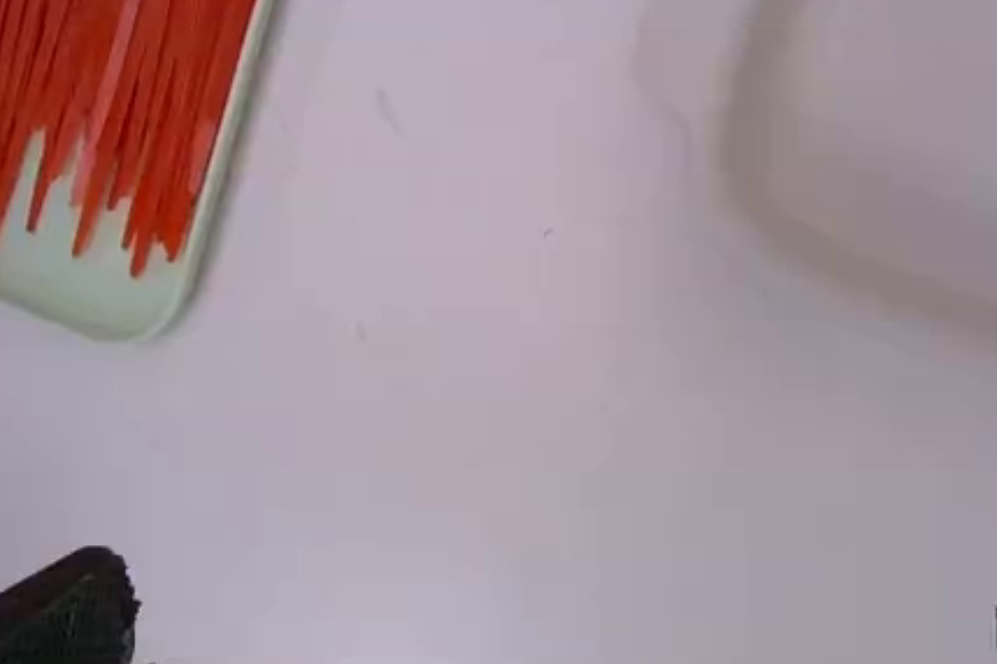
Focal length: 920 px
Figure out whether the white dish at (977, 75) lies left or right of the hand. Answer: Right.
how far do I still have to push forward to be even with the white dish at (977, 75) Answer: About 21.7 cm.
